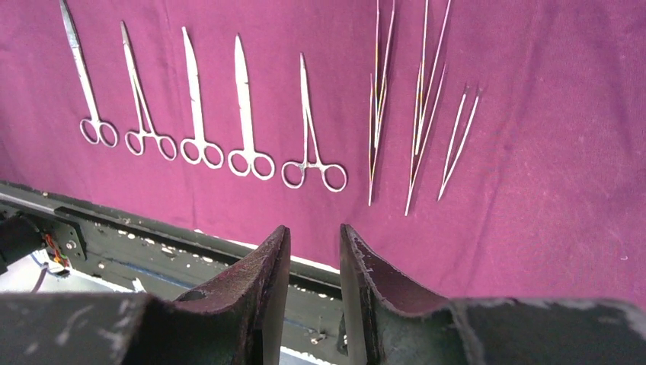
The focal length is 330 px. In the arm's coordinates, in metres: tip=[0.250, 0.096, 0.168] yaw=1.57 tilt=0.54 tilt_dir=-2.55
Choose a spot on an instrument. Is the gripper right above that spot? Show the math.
Instrument: at (93, 122)
Going straight down, the gripper lands at: (374, 138)
Gap right in the image ≈ -0.330 m
Gap up in the image ≈ -0.013 m (measured in the arm's xy plane; from this camera angle, the point appears above the landing spot)
Image right, in the arm's axes = (cos(yaw), sin(yaw)) = (cos(1.57), sin(1.57)) = (0.001, 1.000)
Image up, in the arm's axes = (-sin(yaw), cos(yaw)) = (-1.000, 0.001)
Move = gap right × image right + gap up × image up = -0.330 × (0.001, 1.000) + (-0.013) × (-1.000, 0.001) = (0.013, -0.330) m
New position = tip + move = (0.250, 0.096) + (0.013, -0.330) = (0.263, -0.234) m
Length of the move = √(0.013² + (-0.330)²) = 0.330 m
Lined up (within 0.02 m)? 0.330 ≥ 0.02, so no
